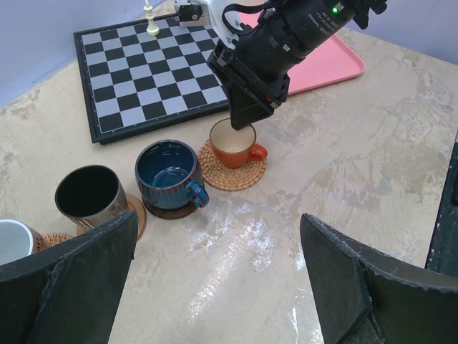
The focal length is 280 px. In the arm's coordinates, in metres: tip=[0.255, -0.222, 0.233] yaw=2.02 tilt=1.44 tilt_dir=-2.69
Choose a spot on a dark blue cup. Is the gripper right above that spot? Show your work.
Dark blue cup: pixel (169, 175)
Spot straight below the gripper: (227, 299)
Gap right in the picture ≈ -0.086 m
Gap up in the picture ≈ 0.163 m
Picture right, in the arm's axes = (cos(yaw), sin(yaw)) = (cos(2.02), sin(2.02)) = (-0.434, 0.901)
Picture up, in the arm's axes = (-sin(yaw), cos(yaw)) = (-0.901, -0.434)
Move = gap right × picture right + gap up × picture up = -0.086 × (-0.434, 0.901) + 0.163 × (-0.901, -0.434) = (-0.110, -0.148) m
Goal = tip + move = (0.255, -0.222) + (-0.110, -0.148) = (0.145, -0.370) m
Length of the move = √((-0.110)² + (-0.148)²) = 0.184 m
Lined up (within 0.02 m)? 0.184 ≥ 0.02, so no
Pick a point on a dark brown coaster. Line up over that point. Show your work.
Dark brown coaster: pixel (177, 214)
Spot straight below the gripper: (227, 299)
Gap right in the picture ≈ -0.069 m
Gap up in the picture ≈ 0.106 m
Picture right, in the arm's axes = (cos(yaw), sin(yaw)) = (cos(2.02), sin(2.02)) = (-0.434, 0.901)
Picture up, in the arm's axes = (-sin(yaw), cos(yaw)) = (-0.901, -0.434)
Move = gap right × picture right + gap up × picture up = -0.069 × (-0.434, 0.901) + 0.106 × (-0.901, -0.434) = (-0.066, -0.108) m
Goal = tip + move = (0.255, -0.222) + (-0.066, -0.108) = (0.189, -0.330) m
Length of the move = √((-0.066)² + (-0.108)²) = 0.127 m
Lined up before the move (within 0.02 m)? 0.127 ≥ 0.02, so no
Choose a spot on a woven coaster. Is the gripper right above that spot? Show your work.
Woven coaster: pixel (225, 178)
Spot straight below the gripper: (227, 299)
Gap right in the picture ≈ -0.004 m
Gap up in the picture ≈ 0.164 m
Picture right, in the arm's axes = (cos(yaw), sin(yaw)) = (cos(2.02), sin(2.02)) = (-0.434, 0.901)
Picture up, in the arm's axes = (-sin(yaw), cos(yaw)) = (-0.901, -0.434)
Move = gap right × picture right + gap up × picture up = -0.004 × (-0.434, 0.901) + 0.164 × (-0.901, -0.434) = (-0.146, -0.075) m
Goal = tip + move = (0.255, -0.222) + (-0.146, -0.075) = (0.109, -0.297) m
Length of the move = √((-0.146)² + (-0.075)²) = 0.164 m
Lined up (within 0.02 m)? 0.164 ≥ 0.02, so no
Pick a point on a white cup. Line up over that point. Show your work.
White cup: pixel (21, 241)
Spot straight below the gripper: (227, 299)
Gap right in the picture ≈ -0.217 m
Gap up in the picture ≈ 0.043 m
Picture right, in the arm's axes = (cos(yaw), sin(yaw)) = (cos(2.02), sin(2.02)) = (-0.434, 0.901)
Picture up, in the arm's axes = (-sin(yaw), cos(yaw)) = (-0.901, -0.434)
Move = gap right × picture right + gap up × picture up = -0.217 × (-0.434, 0.901) + 0.043 × (-0.901, -0.434) = (0.055, -0.214) m
Goal = tip + move = (0.255, -0.222) + (0.055, -0.214) = (0.310, -0.436) m
Length of the move = √(0.055² + (-0.214)²) = 0.221 m
Lined up before the move (within 0.02 m)? 0.221 ≥ 0.02, so no
